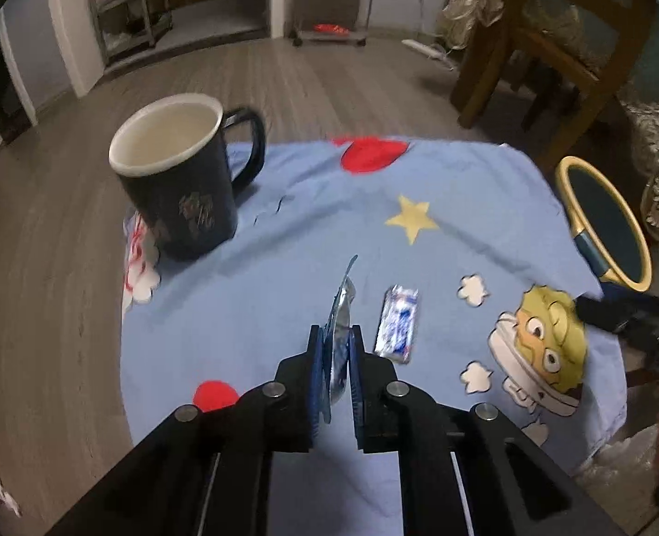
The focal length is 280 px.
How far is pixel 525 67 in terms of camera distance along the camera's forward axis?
95.7 cm

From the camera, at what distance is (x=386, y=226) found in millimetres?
256

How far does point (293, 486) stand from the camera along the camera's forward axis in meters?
0.151

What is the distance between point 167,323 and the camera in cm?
19.6

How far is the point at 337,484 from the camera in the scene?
0.155 meters

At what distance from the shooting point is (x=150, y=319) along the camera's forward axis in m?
0.195

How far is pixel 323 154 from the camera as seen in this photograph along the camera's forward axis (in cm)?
27.4

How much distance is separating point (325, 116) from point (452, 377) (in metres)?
0.731

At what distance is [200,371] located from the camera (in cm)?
18.2

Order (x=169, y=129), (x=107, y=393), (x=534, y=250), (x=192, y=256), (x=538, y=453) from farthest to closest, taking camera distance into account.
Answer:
(x=107, y=393), (x=534, y=250), (x=192, y=256), (x=169, y=129), (x=538, y=453)

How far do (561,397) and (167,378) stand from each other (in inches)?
13.78

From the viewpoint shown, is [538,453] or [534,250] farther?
[534,250]

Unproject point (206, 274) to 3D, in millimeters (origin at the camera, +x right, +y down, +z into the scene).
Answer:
(-100, 6, 216)

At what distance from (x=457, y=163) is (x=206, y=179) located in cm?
28.4

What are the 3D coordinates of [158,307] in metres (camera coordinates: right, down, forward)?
(-0.140, 0.032, 0.200)

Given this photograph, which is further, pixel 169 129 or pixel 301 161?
pixel 301 161

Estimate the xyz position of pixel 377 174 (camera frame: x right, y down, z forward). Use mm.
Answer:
(50, -96, 280)

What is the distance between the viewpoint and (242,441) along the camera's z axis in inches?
2.15

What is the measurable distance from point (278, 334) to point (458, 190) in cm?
24.0

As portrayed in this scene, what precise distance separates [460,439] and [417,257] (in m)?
0.199

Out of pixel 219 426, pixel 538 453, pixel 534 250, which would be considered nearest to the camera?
pixel 538 453

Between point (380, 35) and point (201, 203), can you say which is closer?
point (201, 203)

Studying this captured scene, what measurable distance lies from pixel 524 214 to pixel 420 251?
6.45 inches
